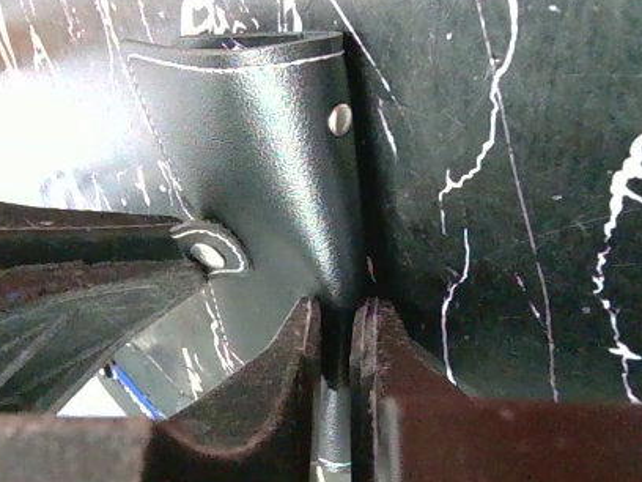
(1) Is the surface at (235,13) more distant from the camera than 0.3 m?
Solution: no
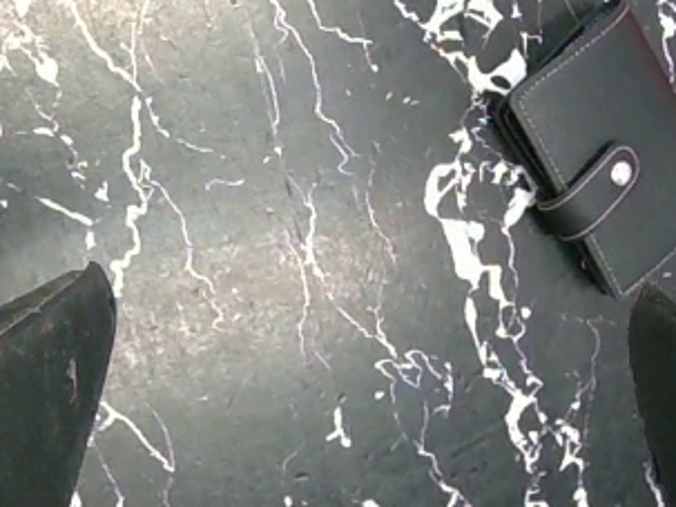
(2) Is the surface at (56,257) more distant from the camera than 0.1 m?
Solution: yes
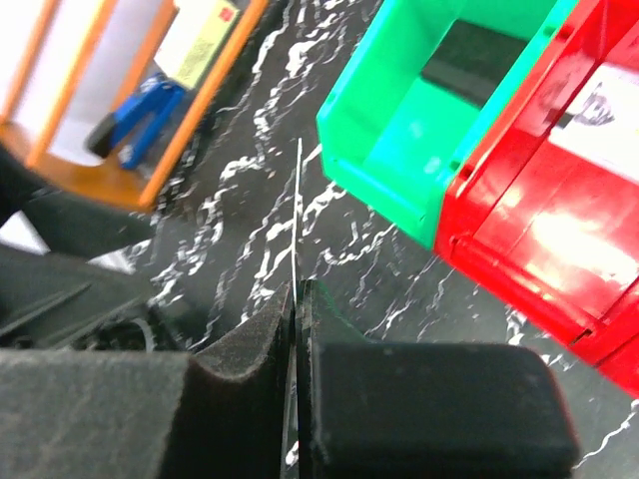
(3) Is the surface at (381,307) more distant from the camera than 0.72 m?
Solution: no
